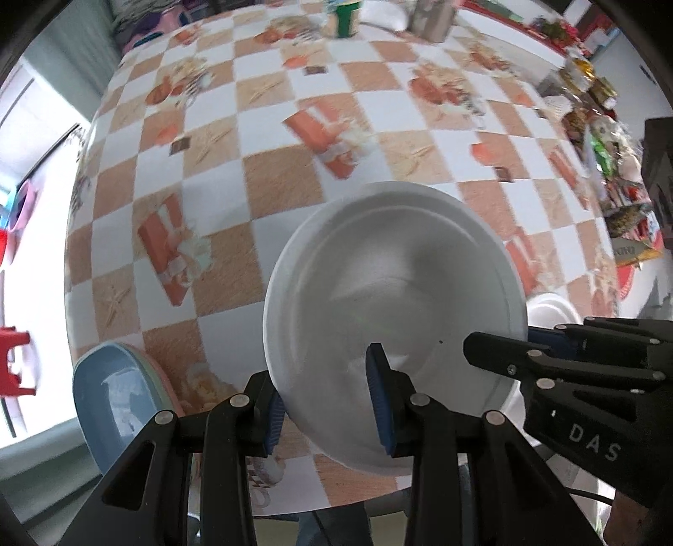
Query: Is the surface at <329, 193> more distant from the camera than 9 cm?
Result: yes
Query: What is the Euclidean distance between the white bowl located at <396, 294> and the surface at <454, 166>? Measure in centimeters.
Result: about 17.0 cm
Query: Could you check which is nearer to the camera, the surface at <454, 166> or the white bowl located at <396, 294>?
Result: the white bowl located at <396, 294>
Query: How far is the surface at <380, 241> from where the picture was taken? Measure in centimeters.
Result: about 13.4 cm
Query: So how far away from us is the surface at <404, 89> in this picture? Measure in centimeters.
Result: about 23.5 cm
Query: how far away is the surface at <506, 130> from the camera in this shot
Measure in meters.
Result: about 0.237 m
